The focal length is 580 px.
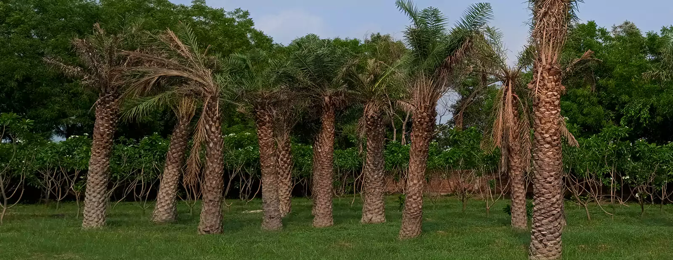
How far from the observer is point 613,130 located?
16984 mm

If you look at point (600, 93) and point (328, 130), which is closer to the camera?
point (328, 130)

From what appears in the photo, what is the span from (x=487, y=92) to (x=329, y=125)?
1087 cm

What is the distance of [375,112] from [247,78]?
3272 millimetres

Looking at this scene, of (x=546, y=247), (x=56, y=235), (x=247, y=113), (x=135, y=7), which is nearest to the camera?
(x=546, y=247)

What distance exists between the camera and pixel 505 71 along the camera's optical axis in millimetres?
12164

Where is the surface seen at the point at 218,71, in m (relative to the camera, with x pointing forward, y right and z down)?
(14.70, -2.96, -1.46)

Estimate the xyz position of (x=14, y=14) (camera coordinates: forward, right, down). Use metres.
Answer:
(22.88, -12.62, -4.53)

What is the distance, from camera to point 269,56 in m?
22.8

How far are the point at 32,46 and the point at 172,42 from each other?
12981mm

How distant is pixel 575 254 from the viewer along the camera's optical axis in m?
9.41

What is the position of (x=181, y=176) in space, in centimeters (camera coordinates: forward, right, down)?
(2006, -532, 159)

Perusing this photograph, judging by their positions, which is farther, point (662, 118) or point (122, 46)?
point (662, 118)

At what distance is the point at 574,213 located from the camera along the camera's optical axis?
17500 mm

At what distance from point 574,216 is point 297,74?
8.88 metres

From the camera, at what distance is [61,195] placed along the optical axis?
2302 cm

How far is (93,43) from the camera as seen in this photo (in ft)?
43.9

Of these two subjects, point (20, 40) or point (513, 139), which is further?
point (20, 40)

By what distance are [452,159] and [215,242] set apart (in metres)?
11.5

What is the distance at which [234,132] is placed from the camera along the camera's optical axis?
26766 millimetres

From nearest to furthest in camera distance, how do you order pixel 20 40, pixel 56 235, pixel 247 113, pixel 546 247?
pixel 546 247
pixel 56 235
pixel 247 113
pixel 20 40

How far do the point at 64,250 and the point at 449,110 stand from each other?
44.7 feet

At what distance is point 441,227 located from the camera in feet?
44.3
